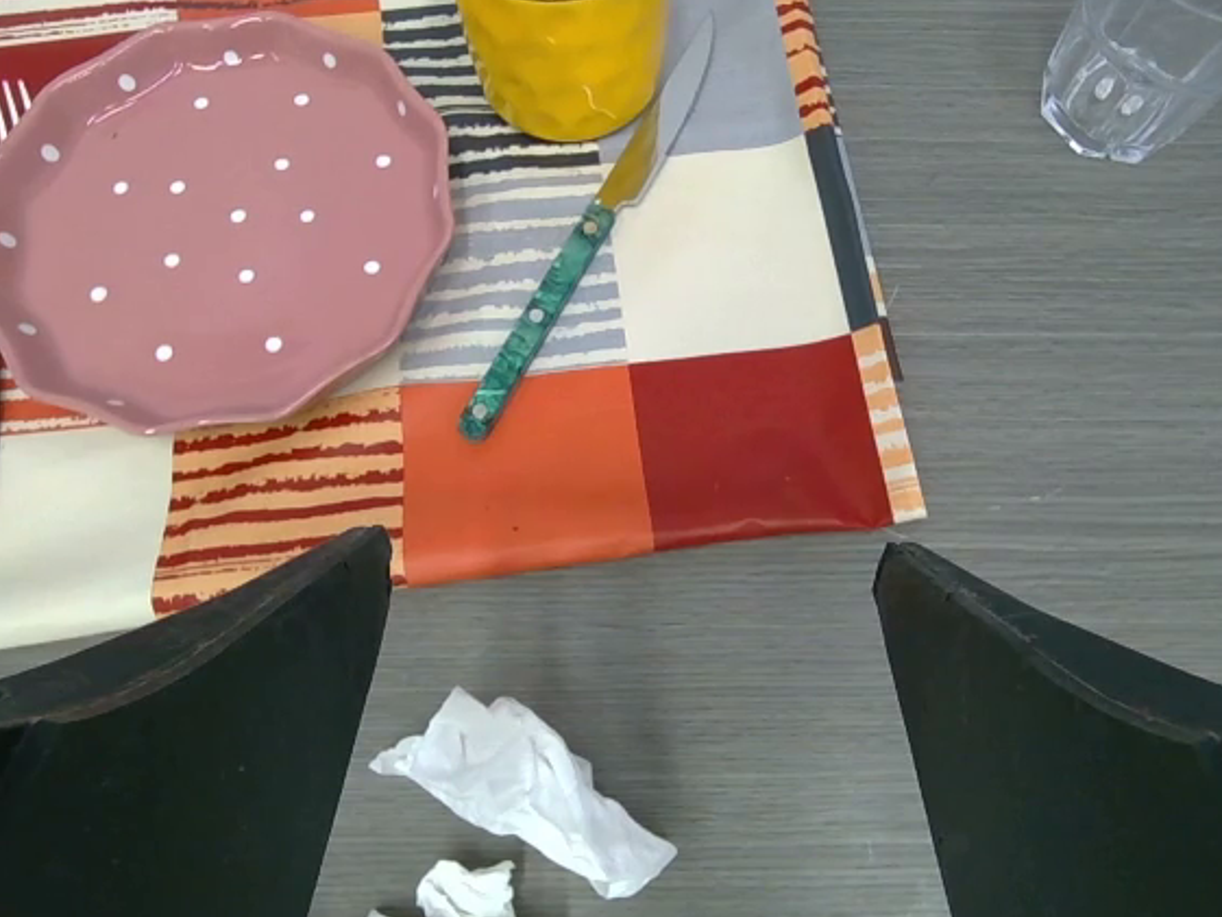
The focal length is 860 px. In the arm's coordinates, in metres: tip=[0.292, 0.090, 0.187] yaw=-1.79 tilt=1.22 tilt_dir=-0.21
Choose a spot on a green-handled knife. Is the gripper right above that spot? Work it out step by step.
Green-handled knife: at (658, 125)
Going straight down, the gripper lands at: (645, 665)
Error right in the image: about 0.006 m
Error up in the image: about 0.232 m
Image right, in the arm's axes = (cos(yaw), sin(yaw)) = (cos(-1.79), sin(-1.79)) = (-0.217, -0.976)
Image up, in the arm's axes = (-sin(yaw), cos(yaw)) = (0.976, -0.217)
Move = error right * image right + error up * image up = 0.006 * (-0.217, -0.976) + 0.232 * (0.976, -0.217) = (0.225, -0.056) m
New position = tip + move = (0.292, 0.090) + (0.225, -0.056) = (0.517, 0.034) m
Length of the move = sqrt(0.225^2 + (-0.056)^2) = 0.232 m
Lined up (within 0.02 m)? 0.232 >= 0.02, so no
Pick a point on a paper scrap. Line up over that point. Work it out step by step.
Paper scrap: at (495, 763)
Going straight down, the gripper lands at: (645, 665)
Error right in the image: about -0.045 m
Error up in the image: about -0.035 m
Image right, in the arm's axes = (cos(yaw), sin(yaw)) = (cos(-1.79), sin(-1.79)) = (-0.217, -0.976)
Image up, in the arm's axes = (-sin(yaw), cos(yaw)) = (0.976, -0.217)
Move = error right * image right + error up * image up = -0.045 * (-0.217, -0.976) + (-0.035) * (0.976, -0.217) = (-0.024, 0.052) m
New position = tip + move = (0.292, 0.090) + (-0.024, 0.052) = (0.268, 0.142) m
Length of the move = sqrt((-0.024)^2 + 0.052^2) = 0.057 m
Lined up before the move (within 0.02 m)? 0.057 >= 0.02, so no
